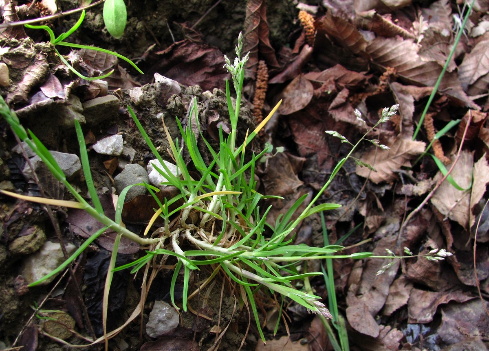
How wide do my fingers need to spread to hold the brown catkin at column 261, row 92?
0.7 cm.

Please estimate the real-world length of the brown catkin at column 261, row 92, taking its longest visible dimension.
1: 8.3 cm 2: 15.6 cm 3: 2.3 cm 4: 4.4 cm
4: 4.4 cm

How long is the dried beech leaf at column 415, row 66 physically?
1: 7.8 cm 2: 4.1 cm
1: 7.8 cm

